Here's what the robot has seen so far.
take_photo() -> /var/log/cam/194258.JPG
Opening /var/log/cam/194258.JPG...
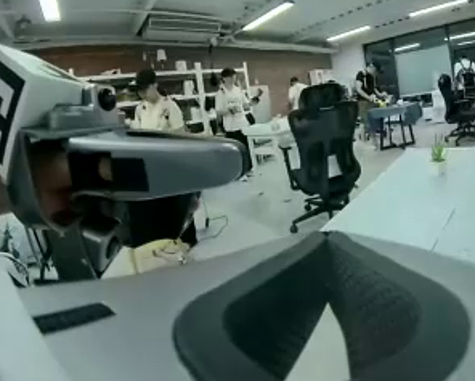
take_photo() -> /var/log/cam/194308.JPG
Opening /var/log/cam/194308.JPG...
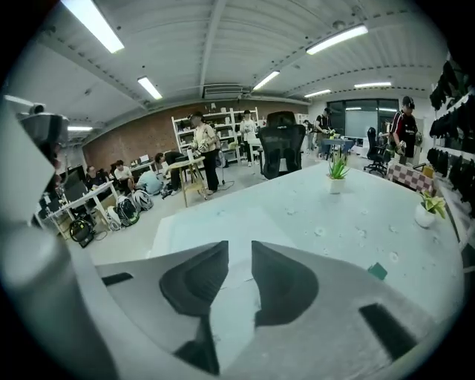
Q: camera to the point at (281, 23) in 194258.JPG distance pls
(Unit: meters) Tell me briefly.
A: 4.28 m.
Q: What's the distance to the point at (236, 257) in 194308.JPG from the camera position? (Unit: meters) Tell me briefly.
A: About 0.16 m from the camera.
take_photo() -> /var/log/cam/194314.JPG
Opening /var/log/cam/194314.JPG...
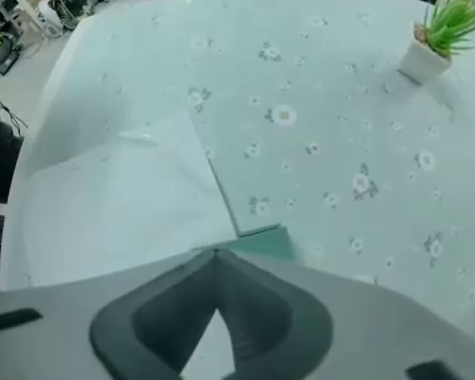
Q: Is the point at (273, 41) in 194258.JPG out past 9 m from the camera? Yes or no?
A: no
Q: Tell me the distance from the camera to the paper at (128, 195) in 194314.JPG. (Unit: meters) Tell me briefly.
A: Close to 0.15 m.
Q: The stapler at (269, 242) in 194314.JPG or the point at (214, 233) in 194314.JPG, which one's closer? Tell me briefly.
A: The stapler at (269, 242) in 194314.JPG is in front.
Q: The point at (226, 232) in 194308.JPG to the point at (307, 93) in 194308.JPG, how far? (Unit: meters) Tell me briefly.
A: About 6.10 m.
